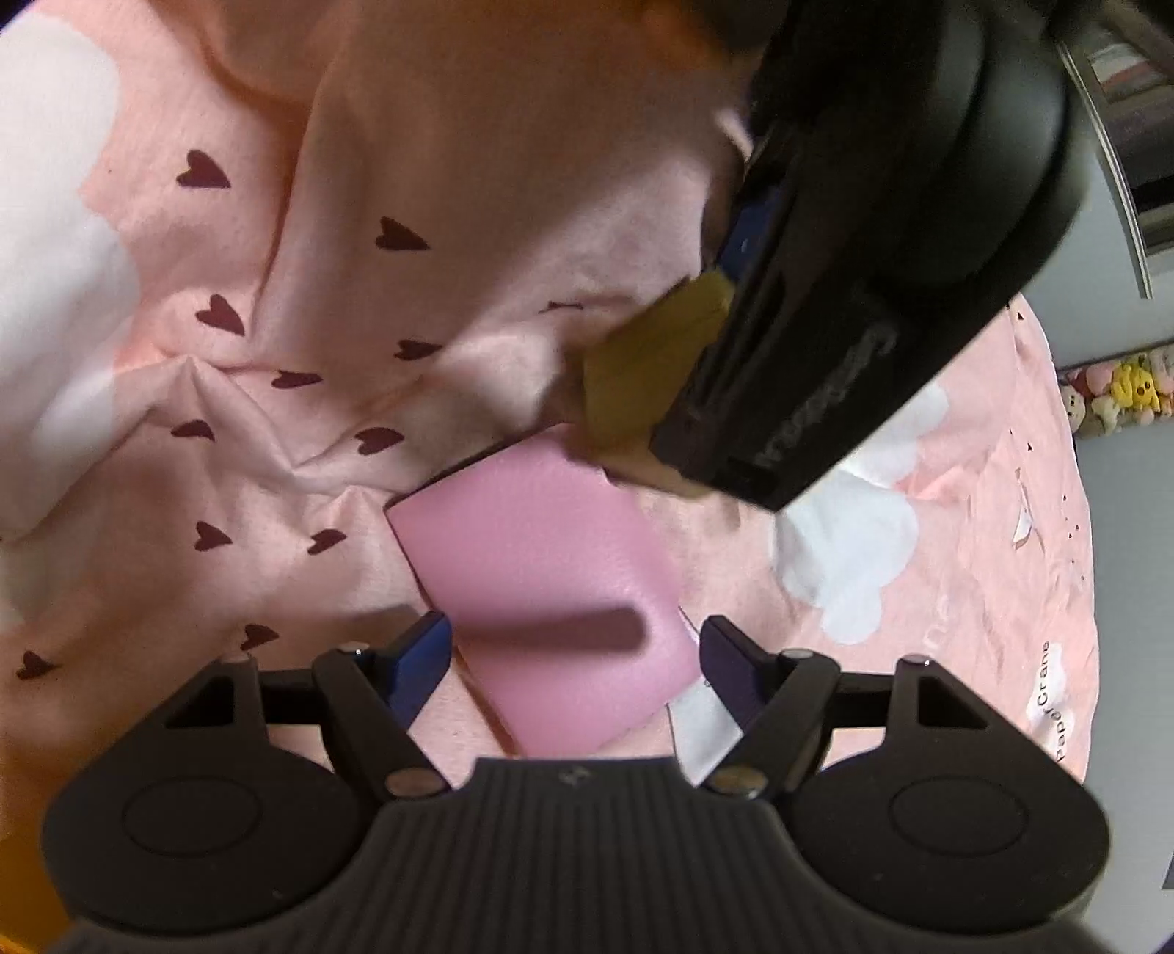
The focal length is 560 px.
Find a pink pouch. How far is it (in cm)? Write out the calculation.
Pixel: (552, 577)
Opposite edges: (484, 459), (631, 728)
Apparent size = √((631 - 484)² + (728 - 459)²) = 307 px
Physical size ≈ 10.4 cm
Distance from the camera = focal length × physical size / apparent size = 560 × 10.4 / 307 = 19.0 cm
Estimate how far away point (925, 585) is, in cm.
25.0
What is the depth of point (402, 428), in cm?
16.7
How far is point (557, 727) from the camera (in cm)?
17.2
